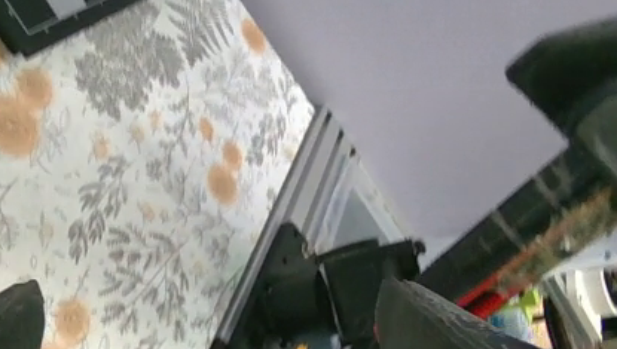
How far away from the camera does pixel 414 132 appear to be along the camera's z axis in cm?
82.6

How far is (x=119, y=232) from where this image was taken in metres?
0.473

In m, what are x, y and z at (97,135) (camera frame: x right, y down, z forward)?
(-0.166, -0.030, 0.486)

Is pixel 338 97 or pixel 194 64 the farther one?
pixel 338 97

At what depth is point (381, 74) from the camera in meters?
0.787

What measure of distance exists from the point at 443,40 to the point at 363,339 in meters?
0.383

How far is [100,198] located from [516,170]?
54.5 cm

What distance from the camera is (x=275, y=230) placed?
646mm

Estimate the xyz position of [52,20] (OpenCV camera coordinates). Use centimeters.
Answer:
(-19.0, -11.5, 45.8)

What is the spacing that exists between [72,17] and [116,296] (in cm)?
21.6

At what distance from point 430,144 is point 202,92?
331 millimetres

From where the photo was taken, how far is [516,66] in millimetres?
167

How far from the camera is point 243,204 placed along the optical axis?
61.7cm

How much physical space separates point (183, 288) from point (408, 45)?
0.404 meters

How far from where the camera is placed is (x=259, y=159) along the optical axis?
66.7 cm

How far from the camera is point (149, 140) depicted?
53.5 cm

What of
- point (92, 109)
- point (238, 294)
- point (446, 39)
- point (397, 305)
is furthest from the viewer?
point (446, 39)

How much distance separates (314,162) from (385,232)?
0.530ft

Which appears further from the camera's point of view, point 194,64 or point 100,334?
point 194,64

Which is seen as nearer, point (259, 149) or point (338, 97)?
point (259, 149)

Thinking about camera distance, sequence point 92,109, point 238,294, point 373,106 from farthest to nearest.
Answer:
point 373,106 > point 238,294 > point 92,109

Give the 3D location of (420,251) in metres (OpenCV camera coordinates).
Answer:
(0.085, 0.062, 0.516)

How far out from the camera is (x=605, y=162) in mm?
160
